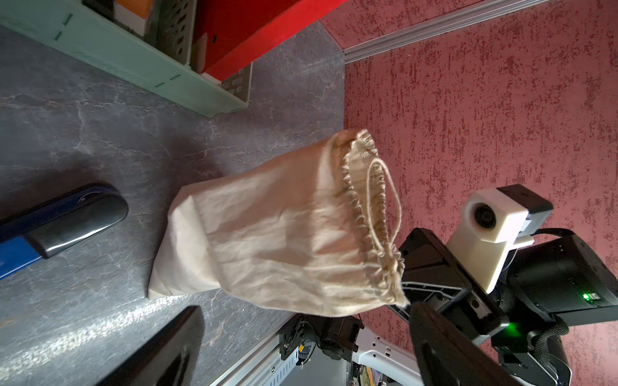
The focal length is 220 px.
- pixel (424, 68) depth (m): 0.68
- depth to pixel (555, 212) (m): 0.54
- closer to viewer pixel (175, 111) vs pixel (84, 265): pixel (84, 265)
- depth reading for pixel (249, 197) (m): 0.17
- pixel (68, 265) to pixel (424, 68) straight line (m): 0.87
